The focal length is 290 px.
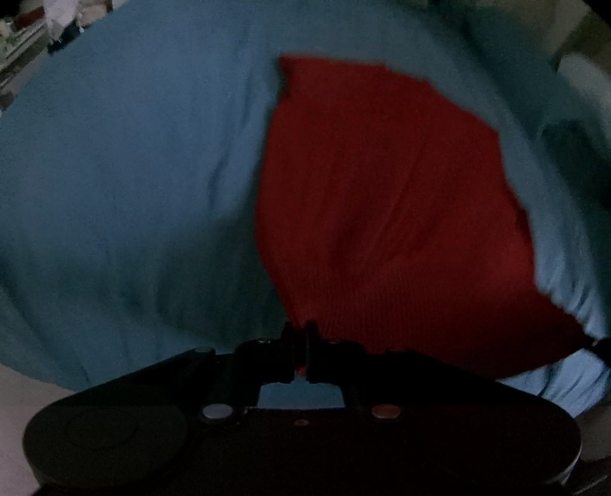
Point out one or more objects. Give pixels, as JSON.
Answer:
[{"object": "red ribbed garment", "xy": [382, 214]}, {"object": "blue bedsheet", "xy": [134, 172]}]

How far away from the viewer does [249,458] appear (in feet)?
0.16

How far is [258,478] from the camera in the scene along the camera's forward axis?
4.3 centimetres

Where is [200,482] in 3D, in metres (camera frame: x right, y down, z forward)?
(-0.020, 0.039, 0.040)

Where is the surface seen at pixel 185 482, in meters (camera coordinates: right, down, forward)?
(-0.023, 0.038, 0.039)

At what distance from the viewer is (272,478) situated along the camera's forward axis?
0.143ft

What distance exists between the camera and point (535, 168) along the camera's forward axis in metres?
0.47

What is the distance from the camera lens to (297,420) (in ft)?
0.20

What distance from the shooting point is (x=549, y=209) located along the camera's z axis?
43.1 centimetres

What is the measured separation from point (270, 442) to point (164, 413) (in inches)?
1.09

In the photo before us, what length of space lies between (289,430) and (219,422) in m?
0.02

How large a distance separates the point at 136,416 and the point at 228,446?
1.01 inches

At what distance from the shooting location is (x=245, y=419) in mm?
61

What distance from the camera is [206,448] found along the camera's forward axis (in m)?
0.05
